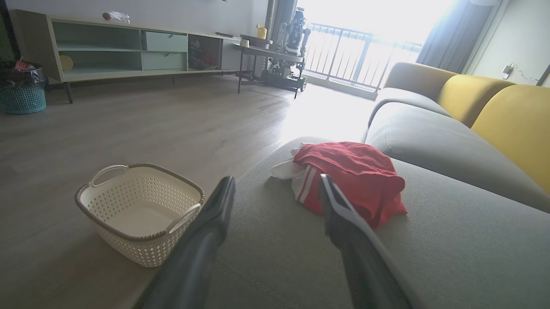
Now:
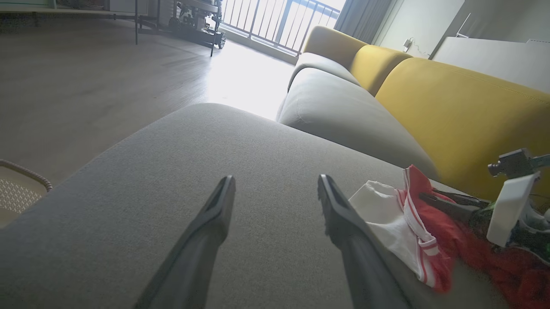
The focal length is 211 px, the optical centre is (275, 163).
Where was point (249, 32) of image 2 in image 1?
[327, 75]
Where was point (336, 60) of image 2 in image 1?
[421, 92]
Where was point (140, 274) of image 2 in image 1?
[302, 235]
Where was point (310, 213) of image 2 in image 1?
[414, 219]
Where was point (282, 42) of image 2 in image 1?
[359, 80]
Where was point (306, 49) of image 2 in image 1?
[386, 85]
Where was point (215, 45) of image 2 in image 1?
[298, 89]
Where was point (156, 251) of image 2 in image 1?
[308, 224]
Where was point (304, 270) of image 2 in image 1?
[414, 255]
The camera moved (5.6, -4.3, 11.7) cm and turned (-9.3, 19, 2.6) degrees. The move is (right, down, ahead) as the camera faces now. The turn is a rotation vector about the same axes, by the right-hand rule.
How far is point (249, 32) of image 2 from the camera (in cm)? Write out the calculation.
Match in image 1: (327, 75)
Lens distortion: small
With the camera's turn undone = (327, 75) rotated by (9.3, -19, -2.6) degrees = (252, 33)
Parallax in x = 252 - 249 = 3 px, too small to triangulate
Estimated depth ≈ 361.4 cm
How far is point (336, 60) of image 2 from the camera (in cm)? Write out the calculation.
Match in image 1: (421, 92)
Lens distortion: small
With the camera's turn undone = (421, 92) rotated by (9.3, -19, -2.6) degrees = (336, 61)
Parallax in y = 61 - 60 = 1 px, too small to triangulate
Estimated depth ≈ 260.4 cm
